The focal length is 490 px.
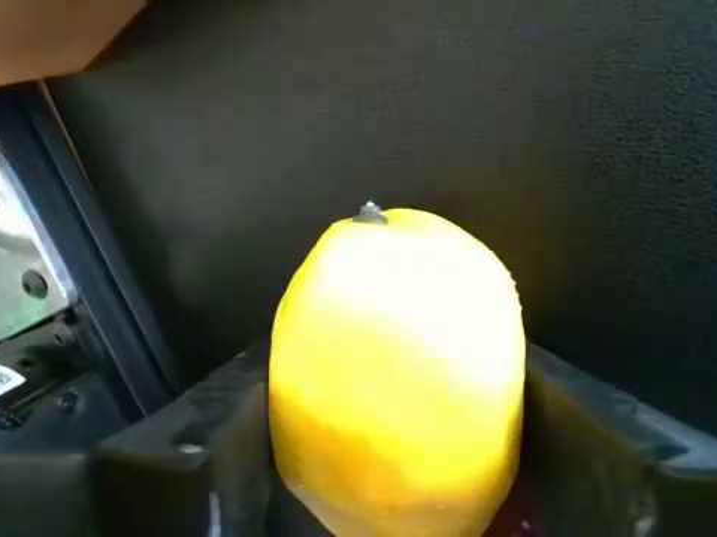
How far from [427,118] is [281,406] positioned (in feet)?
0.21

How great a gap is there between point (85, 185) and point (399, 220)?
4.27 inches

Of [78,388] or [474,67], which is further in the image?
[78,388]

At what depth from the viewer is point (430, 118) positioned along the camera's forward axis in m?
0.10

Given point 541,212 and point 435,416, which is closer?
point 435,416

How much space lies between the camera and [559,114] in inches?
3.66

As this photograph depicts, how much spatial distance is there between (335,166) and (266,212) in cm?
2.4

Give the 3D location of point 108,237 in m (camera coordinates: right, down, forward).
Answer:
(-0.079, -0.010, 0.148)

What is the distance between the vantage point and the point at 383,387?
0.08m

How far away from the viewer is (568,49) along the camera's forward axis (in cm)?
8.9

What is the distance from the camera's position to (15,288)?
0.14 m

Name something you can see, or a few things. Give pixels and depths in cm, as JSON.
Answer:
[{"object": "lemon", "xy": [399, 366], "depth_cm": 7.8}]

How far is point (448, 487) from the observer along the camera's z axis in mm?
78

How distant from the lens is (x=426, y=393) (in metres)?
0.08

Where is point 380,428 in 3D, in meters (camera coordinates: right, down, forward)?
(0.003, 0.026, 0.078)

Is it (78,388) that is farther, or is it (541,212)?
(78,388)

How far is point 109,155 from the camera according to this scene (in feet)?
0.46

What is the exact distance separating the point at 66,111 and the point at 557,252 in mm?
143
